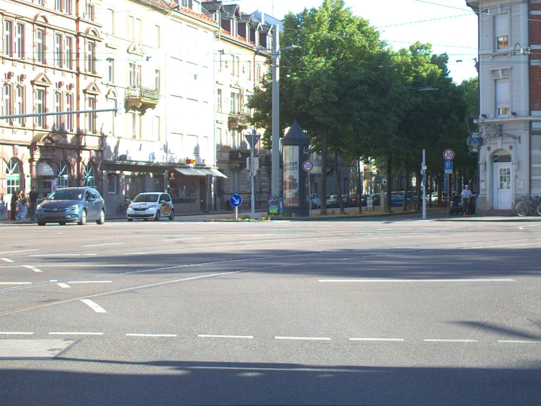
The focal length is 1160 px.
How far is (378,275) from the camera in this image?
18059 mm

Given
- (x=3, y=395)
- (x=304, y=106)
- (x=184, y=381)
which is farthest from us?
(x=304, y=106)

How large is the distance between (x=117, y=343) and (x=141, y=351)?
0.51 meters

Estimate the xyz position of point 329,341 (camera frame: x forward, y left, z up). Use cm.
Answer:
(1081, -55, -128)

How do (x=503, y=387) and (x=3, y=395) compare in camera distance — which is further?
(x=503, y=387)

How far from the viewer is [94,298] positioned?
47.0 ft

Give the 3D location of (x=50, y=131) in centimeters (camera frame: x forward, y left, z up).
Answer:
(6876, 1302, 424)

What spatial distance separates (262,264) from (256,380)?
11172 millimetres

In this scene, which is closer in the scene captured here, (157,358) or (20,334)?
(157,358)

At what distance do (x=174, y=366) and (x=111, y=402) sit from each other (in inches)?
57.0

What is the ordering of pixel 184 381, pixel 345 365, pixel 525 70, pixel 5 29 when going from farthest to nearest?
pixel 5 29
pixel 525 70
pixel 345 365
pixel 184 381

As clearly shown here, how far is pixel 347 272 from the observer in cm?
1846

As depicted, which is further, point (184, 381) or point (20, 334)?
point (20, 334)

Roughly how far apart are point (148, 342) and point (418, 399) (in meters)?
3.15

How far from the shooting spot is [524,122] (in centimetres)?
5789

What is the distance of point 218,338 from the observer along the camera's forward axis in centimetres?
1082

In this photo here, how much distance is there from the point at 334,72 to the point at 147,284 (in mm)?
52793

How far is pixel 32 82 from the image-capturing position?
6664cm

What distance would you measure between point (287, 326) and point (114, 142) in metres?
66.1

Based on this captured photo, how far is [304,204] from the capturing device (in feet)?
213

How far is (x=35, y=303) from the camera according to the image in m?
13.6

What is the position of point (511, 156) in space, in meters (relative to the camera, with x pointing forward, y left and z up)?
(58.90, -12.25, 2.37)

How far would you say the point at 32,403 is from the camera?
25.2 ft
